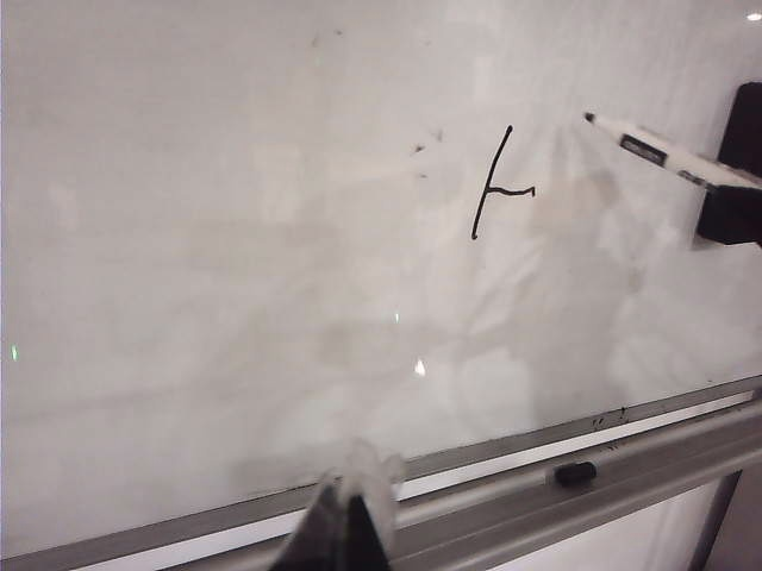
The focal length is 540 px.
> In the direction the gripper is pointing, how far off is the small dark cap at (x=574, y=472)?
about 27.1 cm
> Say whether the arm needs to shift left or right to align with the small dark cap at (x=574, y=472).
right
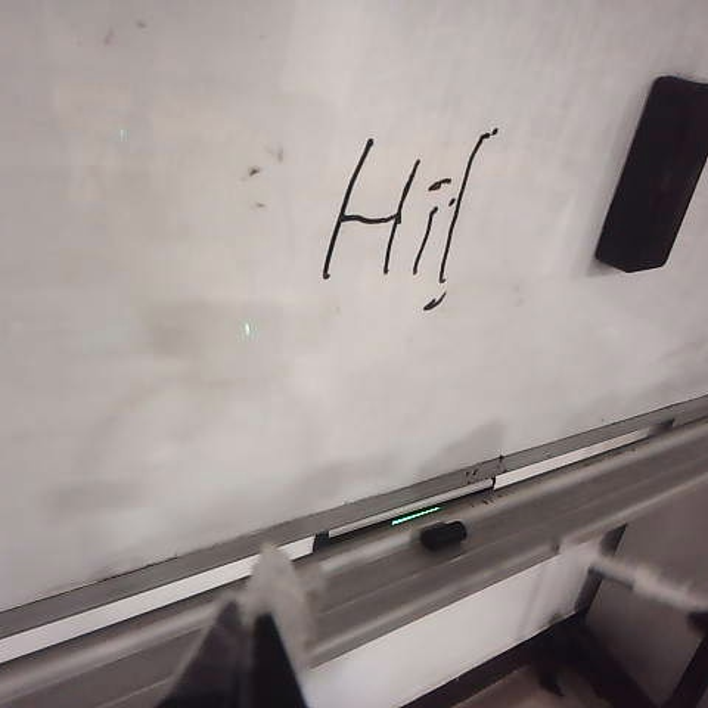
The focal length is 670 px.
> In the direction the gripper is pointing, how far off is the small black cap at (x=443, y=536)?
about 31.0 cm
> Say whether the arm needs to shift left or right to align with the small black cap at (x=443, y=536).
right
